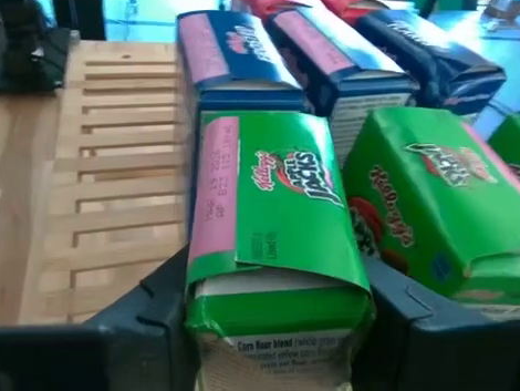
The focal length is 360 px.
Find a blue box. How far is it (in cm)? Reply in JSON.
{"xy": [460, 79], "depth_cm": 16.4}
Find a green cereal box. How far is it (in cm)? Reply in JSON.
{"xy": [280, 314], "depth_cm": 6.8}
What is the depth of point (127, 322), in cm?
5.9
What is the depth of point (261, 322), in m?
0.07
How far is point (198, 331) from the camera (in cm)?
6.7
